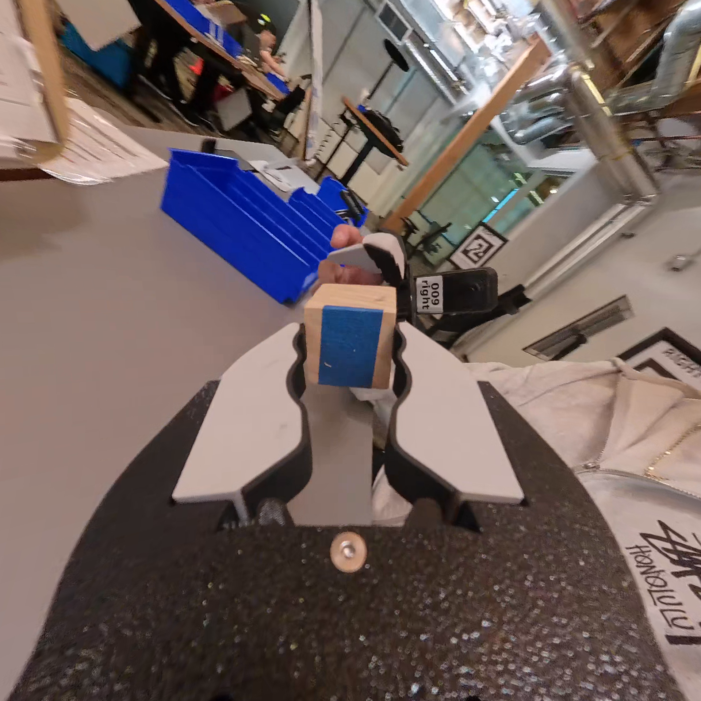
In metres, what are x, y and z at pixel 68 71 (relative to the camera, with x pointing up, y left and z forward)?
(2.050, 2.071, 2.160)

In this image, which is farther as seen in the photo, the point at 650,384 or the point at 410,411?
the point at 650,384

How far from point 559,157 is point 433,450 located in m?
5.404

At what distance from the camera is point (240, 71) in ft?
9.780

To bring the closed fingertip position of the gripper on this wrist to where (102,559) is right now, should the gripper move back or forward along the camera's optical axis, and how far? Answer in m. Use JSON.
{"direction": "back", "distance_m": 0.092}

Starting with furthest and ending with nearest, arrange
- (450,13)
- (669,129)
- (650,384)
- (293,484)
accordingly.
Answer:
1. (450,13)
2. (669,129)
3. (650,384)
4. (293,484)

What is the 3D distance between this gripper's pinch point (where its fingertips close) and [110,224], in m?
0.469

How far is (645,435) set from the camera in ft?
1.013

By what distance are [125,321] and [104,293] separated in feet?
0.143

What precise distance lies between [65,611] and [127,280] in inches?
16.70

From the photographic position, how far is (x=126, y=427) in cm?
26.6

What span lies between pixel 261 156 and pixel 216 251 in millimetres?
1060

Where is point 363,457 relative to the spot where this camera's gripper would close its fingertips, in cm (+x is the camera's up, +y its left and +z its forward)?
(-17.1, -1.9, 29.5)

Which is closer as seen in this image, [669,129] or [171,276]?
[171,276]

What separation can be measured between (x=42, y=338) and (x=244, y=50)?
5.198 m

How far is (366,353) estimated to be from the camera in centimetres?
12.8

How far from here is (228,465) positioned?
0.067 m

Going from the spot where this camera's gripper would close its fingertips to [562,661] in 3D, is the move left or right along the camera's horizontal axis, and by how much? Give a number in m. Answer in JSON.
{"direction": "right", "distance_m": 0.028}

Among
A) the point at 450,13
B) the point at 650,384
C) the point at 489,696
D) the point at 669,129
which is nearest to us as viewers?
the point at 489,696

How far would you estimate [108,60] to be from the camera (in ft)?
7.963

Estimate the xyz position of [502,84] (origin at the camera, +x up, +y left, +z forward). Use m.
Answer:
(2.810, -1.604, 3.102)

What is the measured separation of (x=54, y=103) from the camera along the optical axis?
28.8 cm

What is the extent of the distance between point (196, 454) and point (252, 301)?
480mm

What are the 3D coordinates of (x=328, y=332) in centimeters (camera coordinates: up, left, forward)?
(0.8, 0.9, 12.6)

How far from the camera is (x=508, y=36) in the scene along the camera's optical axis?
326.0 cm

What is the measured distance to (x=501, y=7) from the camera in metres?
2.832

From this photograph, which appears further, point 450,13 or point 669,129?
point 450,13
